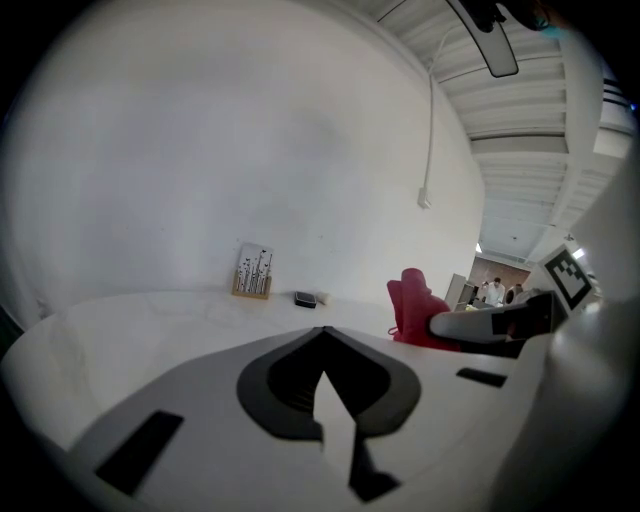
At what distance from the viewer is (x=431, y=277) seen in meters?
0.870

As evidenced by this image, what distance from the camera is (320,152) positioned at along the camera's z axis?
16.12 inches

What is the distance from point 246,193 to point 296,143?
205 millimetres

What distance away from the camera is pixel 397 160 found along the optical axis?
1.777 ft

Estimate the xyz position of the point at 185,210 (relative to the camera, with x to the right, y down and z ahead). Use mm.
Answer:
(-334, -115, 293)

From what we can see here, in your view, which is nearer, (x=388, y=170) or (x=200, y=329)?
(x=200, y=329)

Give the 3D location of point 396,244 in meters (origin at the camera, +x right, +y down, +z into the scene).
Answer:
(0.346, -0.055, 0.637)

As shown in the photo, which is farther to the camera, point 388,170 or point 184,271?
point 388,170

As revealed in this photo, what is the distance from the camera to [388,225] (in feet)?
1.942

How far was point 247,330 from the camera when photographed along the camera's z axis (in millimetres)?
262

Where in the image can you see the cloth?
[415,305]

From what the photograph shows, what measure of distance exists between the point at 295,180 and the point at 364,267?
1.321ft

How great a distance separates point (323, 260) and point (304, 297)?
13.6 centimetres

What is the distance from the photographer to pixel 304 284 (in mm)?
488

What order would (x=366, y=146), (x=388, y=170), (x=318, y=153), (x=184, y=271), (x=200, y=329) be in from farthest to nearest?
(x=388, y=170) > (x=366, y=146) > (x=318, y=153) > (x=184, y=271) > (x=200, y=329)

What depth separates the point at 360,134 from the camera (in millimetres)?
446

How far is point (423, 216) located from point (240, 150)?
2.763 ft

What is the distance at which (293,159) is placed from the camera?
0.384m
